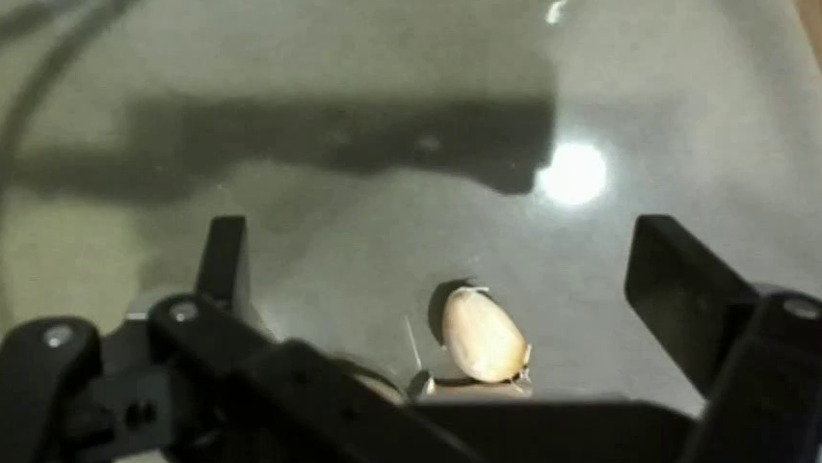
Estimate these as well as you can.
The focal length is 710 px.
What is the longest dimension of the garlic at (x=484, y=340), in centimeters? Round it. about 3 centimeters
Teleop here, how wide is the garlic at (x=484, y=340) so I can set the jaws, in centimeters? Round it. about 2 centimeters
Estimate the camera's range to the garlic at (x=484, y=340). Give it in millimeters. about 201 millimeters
